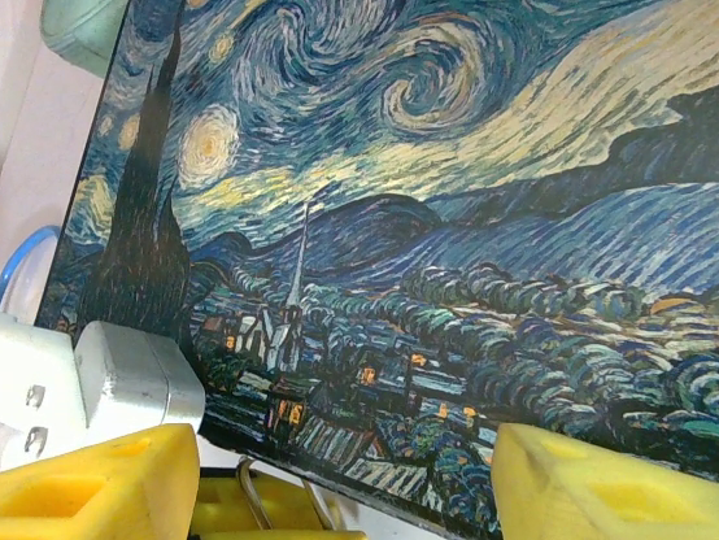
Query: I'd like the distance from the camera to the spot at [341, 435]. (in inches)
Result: 4.7 inches
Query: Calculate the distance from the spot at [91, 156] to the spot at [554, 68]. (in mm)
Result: 184 millimeters
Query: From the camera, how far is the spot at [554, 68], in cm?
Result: 11.4 centimeters
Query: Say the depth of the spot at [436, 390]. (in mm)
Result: 112 millimeters
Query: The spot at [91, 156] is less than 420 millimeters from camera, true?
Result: Yes
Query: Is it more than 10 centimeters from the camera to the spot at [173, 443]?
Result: No
